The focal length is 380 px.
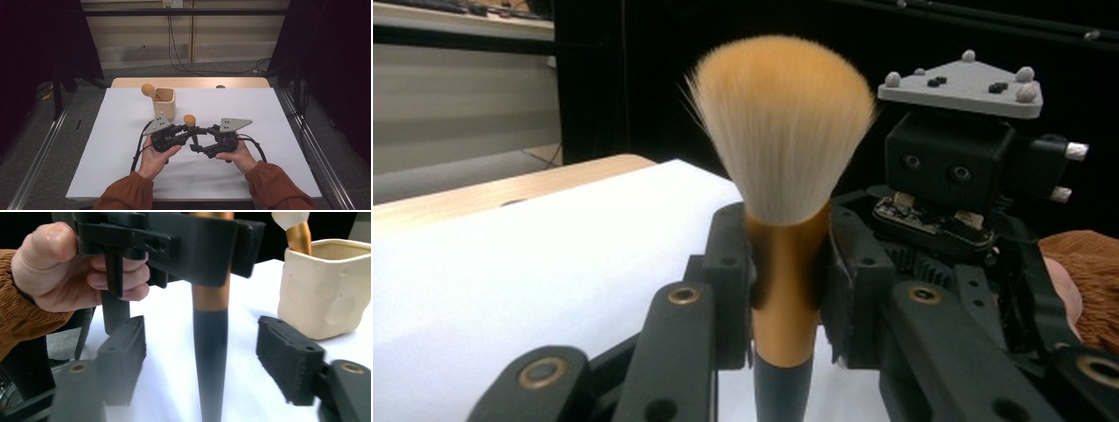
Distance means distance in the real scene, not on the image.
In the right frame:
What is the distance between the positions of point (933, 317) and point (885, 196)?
0.138m

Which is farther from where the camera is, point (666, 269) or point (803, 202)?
point (666, 269)

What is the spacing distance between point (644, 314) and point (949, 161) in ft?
0.776

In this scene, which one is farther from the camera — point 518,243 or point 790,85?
point 518,243

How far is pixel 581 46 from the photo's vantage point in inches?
46.93

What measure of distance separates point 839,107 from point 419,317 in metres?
0.309

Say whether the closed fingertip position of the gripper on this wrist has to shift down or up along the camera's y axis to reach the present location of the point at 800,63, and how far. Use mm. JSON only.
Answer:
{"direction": "up", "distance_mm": 34}

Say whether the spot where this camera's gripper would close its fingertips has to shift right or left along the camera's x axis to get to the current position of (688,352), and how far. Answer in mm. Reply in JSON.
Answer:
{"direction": "left", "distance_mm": 18}

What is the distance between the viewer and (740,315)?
7.7 cm

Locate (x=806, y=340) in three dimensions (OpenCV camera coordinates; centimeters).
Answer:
(1.6, 3.3, 9.8)

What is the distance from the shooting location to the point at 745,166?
0.253 ft

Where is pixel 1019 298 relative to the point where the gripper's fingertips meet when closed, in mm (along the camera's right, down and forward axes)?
(89, 24, 23)

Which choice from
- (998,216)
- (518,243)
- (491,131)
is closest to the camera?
(998,216)

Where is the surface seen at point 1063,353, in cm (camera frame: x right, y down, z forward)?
(5.0, 2.3, 6.0)

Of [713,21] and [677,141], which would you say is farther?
[677,141]

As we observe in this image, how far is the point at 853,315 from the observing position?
0.076 metres

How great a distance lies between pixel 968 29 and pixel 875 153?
0.360 meters

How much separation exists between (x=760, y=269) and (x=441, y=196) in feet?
1.581

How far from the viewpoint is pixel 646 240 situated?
0.392 m

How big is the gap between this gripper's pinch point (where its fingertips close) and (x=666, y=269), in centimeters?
25.7

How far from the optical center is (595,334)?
268mm

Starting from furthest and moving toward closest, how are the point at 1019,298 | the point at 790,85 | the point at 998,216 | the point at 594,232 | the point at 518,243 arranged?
the point at 594,232 > the point at 518,243 > the point at 998,216 > the point at 1019,298 > the point at 790,85

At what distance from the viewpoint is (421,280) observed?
0.918ft

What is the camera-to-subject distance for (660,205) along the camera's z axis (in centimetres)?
46.8

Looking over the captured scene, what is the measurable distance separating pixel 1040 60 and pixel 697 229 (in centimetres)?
88.8

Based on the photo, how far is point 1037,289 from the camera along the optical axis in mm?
132

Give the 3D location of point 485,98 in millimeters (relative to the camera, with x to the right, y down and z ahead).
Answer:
(-961, -416, 1389)
